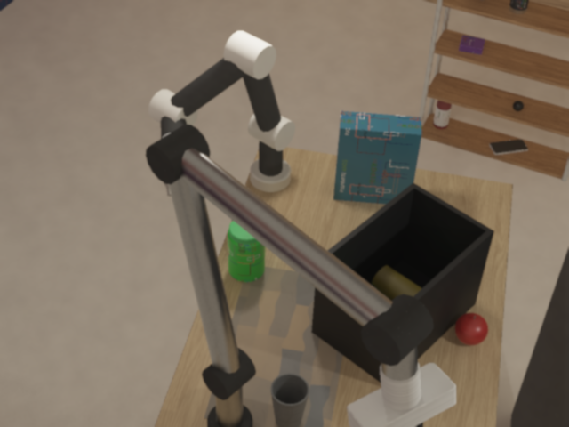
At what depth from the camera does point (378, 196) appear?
221.6 cm

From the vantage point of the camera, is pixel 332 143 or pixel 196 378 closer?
pixel 196 378

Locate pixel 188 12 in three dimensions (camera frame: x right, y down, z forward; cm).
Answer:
(-45.6, -95.3, 450.0)

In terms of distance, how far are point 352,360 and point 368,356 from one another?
0.06 metres

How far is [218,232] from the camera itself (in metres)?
3.46

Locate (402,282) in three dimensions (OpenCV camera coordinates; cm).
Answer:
(23.3, 13.6, 187.9)

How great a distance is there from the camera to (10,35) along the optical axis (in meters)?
4.32

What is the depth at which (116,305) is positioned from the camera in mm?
3196

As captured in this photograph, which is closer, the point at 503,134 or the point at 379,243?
the point at 379,243

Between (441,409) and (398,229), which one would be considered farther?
(398,229)

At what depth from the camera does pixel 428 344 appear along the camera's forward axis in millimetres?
1916

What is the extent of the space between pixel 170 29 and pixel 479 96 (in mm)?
1503

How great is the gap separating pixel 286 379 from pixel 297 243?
55.3 cm

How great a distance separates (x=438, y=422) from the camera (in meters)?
1.81

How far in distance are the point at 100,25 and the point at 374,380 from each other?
2.98 m

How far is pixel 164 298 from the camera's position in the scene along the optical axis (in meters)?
3.23

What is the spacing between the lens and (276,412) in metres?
1.75
